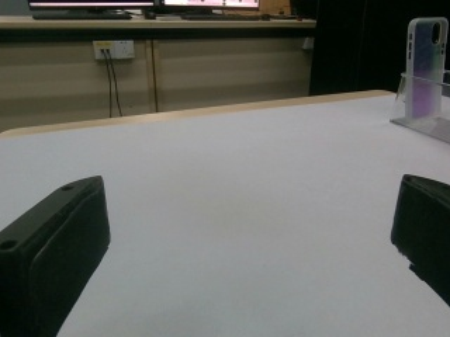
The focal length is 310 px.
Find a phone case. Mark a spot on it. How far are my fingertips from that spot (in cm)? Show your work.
Where the fingertips would meet: pixel (245, 189), depth ≈ 11.4 cm
Phone case: pixel (426, 28), depth ≈ 42.9 cm
Forward = object depth - fingertip depth = 42.9 - 11.4 = 31.5 cm
Right of the fingertips ≈ 28.4 cm
Down from the fingertips ≈ -20.6 cm
Distance = sqrt(forward^2 + right^2 + down^2) = sqrt(31.5^2 + 28.4^2 + (-20.6)^2) = 47.2 cm
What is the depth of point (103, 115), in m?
1.449
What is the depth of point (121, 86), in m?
1.436
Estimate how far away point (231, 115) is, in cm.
46.2
